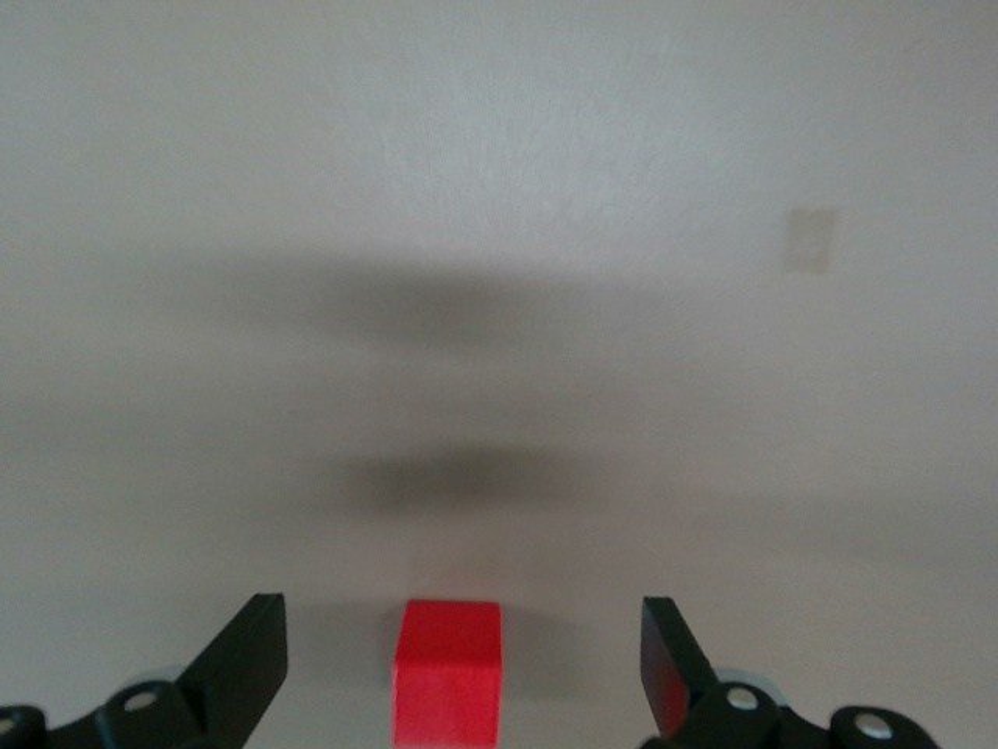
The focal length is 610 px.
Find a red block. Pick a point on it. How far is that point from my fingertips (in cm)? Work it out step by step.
Where the fingertips would meet: pixel (465, 609), depth: about 16.4 cm
Red block: pixel (448, 654), depth: about 27.1 cm
Forward = object depth - fingertip depth = 27.1 - 16.4 = 10.7 cm
Right of the fingertips: about -1.5 cm
Down from the fingertips: about 6.1 cm
Total distance = sqrt(forward^2 + right^2 + down^2) = sqrt(10.7^2 + (-1.5)^2 + 6.1^2) = 12.4 cm
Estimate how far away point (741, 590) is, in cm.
31.9
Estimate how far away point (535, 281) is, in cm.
27.4
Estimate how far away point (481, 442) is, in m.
0.293
